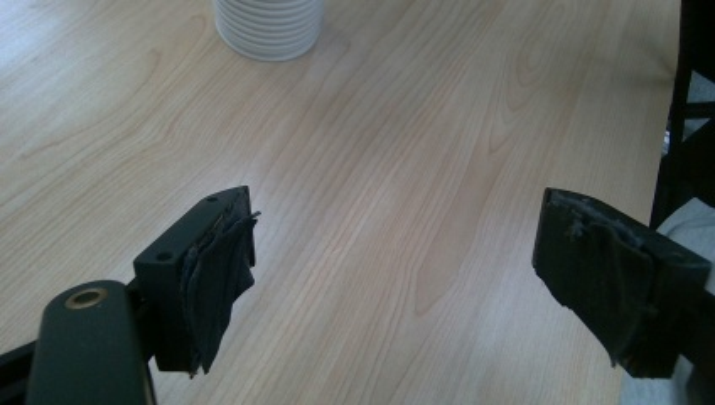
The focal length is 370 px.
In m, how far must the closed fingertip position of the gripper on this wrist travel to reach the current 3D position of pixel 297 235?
0.107

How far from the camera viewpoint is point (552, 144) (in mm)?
273

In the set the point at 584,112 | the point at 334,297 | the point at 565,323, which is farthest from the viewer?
the point at 584,112

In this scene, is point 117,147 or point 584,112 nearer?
point 117,147

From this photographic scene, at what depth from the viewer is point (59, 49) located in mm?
222

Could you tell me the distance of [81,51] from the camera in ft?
0.736

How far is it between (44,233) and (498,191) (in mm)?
261

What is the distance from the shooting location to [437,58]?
28.3cm

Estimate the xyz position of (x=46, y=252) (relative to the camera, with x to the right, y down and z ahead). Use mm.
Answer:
(-153, 24, 179)

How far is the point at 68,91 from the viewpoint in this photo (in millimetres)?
213

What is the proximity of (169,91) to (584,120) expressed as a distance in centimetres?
30.4

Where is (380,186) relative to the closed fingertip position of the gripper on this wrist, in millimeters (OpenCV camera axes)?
(4, -12, 118)

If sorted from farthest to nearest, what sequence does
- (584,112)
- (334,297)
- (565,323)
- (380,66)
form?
(584,112) → (380,66) → (565,323) → (334,297)

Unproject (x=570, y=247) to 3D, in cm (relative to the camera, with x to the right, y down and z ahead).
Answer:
(4.2, 0.9, 7.1)

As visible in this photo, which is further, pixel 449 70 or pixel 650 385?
pixel 449 70

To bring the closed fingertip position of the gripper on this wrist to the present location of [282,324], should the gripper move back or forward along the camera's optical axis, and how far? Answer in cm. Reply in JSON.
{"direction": "forward", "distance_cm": 7.6}

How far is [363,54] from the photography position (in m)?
0.269

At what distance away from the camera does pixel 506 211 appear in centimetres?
24.2

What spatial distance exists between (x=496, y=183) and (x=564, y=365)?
117 millimetres

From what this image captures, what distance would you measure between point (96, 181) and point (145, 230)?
39 millimetres

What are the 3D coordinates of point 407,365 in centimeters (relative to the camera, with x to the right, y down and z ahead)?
(2.6, 8.6, 19.2)

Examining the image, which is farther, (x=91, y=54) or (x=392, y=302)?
(x=91, y=54)

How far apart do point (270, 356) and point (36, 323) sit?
0.107 metres

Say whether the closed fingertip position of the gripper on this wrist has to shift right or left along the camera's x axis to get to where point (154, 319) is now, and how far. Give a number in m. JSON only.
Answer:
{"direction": "left", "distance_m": 0.043}

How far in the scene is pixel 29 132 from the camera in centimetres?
19.9

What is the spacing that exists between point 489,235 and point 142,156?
0.213 meters

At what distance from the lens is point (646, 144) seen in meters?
0.294
